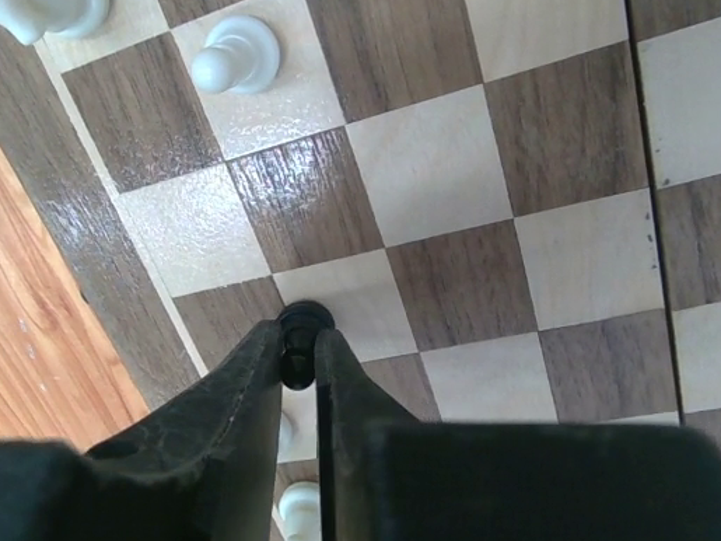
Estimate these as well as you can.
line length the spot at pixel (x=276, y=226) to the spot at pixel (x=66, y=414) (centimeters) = 13.4
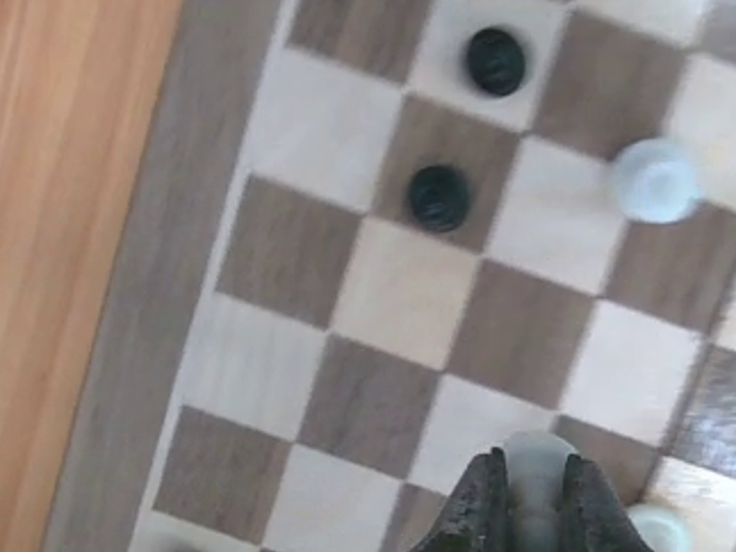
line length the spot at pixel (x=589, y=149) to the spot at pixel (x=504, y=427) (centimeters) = 7.1
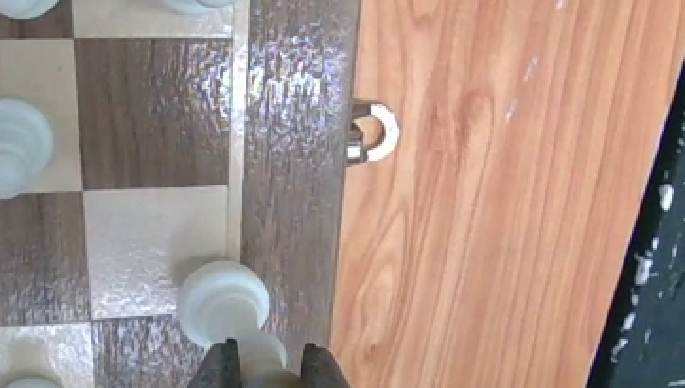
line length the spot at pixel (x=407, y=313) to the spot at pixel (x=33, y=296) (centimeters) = 10.5
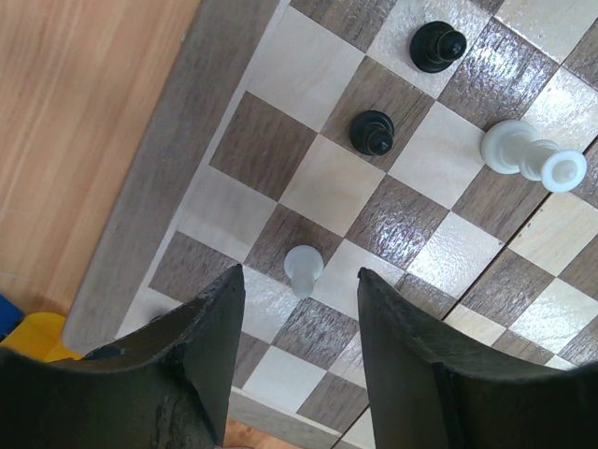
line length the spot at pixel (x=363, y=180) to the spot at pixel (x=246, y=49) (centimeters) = 6.2
